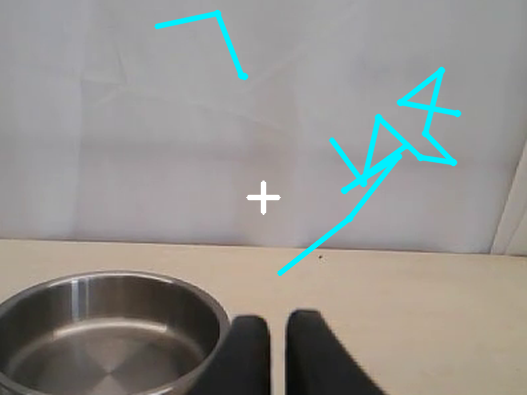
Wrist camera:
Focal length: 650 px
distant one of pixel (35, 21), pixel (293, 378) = pixel (35, 21)
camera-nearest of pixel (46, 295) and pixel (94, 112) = pixel (46, 295)
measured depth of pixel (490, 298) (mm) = 667
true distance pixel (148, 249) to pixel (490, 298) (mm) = 362
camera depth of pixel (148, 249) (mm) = 719
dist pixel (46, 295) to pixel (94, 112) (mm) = 224
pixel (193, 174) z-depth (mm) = 715
